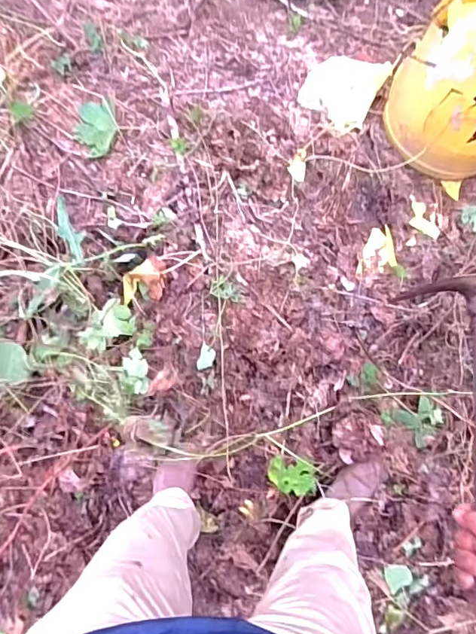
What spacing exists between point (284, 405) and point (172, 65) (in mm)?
961

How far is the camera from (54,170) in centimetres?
114.7

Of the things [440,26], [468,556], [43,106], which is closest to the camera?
[468,556]

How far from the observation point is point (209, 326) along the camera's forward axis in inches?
45.10

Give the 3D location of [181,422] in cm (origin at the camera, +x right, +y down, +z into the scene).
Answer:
(-14.1, 26.5, 113.2)

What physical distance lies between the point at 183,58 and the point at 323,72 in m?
0.386

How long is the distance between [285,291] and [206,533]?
636 millimetres

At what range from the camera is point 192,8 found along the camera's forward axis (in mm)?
1256

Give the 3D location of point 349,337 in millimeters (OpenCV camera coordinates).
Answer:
(289, 54, 1173)

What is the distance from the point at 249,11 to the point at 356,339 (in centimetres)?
96.8

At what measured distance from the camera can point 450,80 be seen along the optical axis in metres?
0.969

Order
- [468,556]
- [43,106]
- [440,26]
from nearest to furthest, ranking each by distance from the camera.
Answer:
1. [468,556]
2. [440,26]
3. [43,106]

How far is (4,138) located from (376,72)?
0.985 metres

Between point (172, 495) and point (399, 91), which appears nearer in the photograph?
point (172, 495)

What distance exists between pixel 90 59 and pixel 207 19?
13.58 inches

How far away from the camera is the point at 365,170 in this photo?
4.113 feet

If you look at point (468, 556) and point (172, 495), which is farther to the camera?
point (172, 495)

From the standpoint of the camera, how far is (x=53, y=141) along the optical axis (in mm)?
1153

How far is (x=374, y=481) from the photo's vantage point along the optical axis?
1.126 metres

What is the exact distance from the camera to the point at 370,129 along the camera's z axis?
123.9 centimetres

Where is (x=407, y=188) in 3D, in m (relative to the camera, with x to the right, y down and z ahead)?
(0.472, -0.358, 1.263)

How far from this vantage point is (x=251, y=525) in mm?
1092
